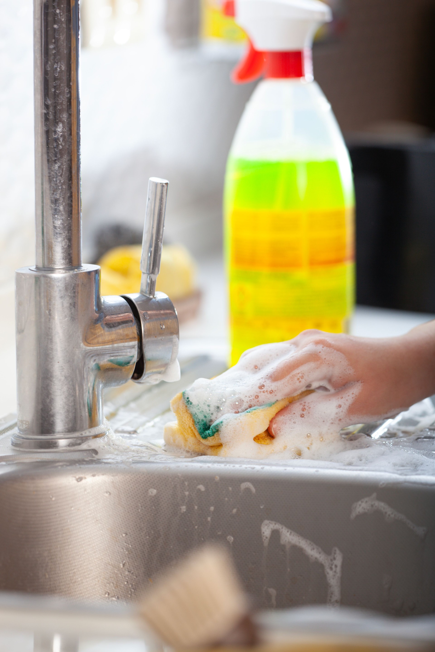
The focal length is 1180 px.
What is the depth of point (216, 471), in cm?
70.0
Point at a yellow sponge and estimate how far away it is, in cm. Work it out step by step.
Position in the image: (213, 443)
Opposite edges: (163, 435), (311, 392)
Size in the image = sqrt((311 - 163)**2 + (435 - 392)**2) = 154 px
Actual size ~ 9.5 cm
Distance from the camera = focal length * actual size / size in the image = 1180 * 9.5 / 154 = 72.8 cm
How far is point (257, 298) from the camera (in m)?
0.898
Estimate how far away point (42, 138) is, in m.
0.693
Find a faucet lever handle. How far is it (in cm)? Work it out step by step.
Position in the image: (153, 234)
Opposite edges: (147, 295), (157, 178)
Size in the image = sqrt((157 - 147)**2 + (295 - 178)**2) = 117 px
Actual size ~ 7.2 cm
Distance from the camera = focal length * actual size / size in the image = 1180 * 7.2 / 117 = 72.6 cm
